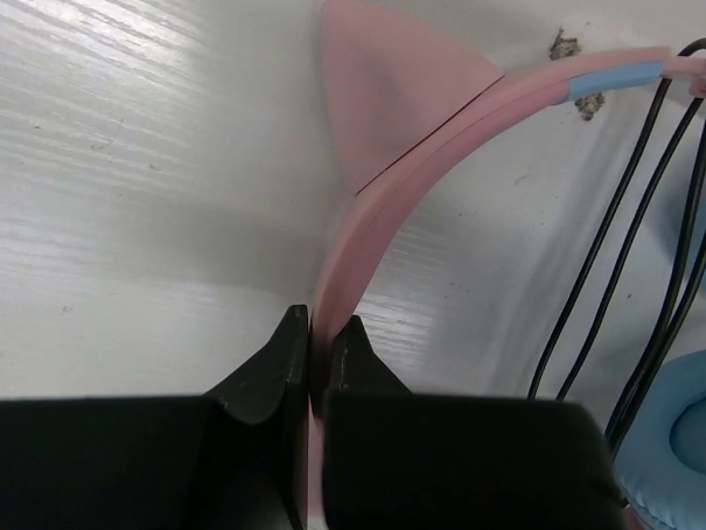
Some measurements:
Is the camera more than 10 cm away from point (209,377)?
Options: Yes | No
Yes
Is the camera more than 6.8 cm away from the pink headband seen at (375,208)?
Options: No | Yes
Yes
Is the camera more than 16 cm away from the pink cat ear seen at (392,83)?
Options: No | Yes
No
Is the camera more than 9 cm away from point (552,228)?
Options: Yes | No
Yes
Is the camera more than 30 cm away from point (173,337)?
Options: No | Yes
No
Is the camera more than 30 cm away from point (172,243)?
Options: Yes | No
No
